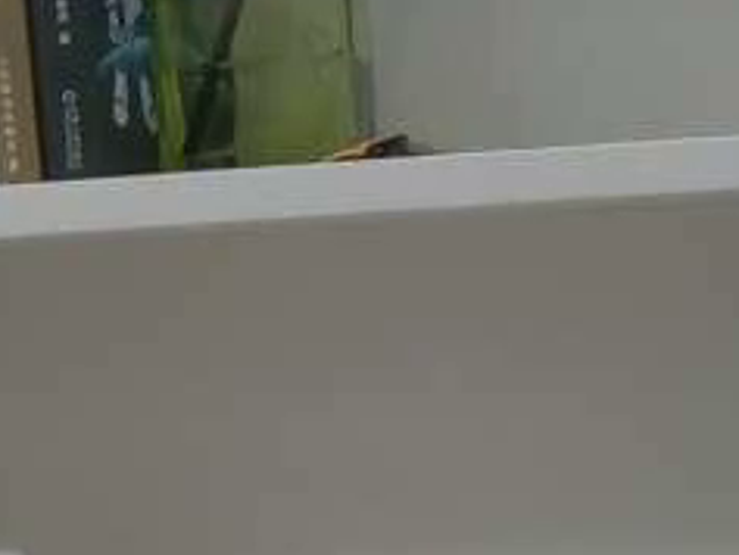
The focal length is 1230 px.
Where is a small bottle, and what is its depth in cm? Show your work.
Location: (263, 42)
Opposite edges: (152, 43), (367, 28)
Apparent span = √((367 - 152)² + (43 - 28)²) = 216 px
Real span ≈ 9.4 cm
Depth = focal length × real span / apparent span = 1230 × 9.4 / 216 = 53.5 cm
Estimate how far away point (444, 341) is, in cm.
66.5
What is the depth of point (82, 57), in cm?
46.9
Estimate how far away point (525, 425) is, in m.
0.669
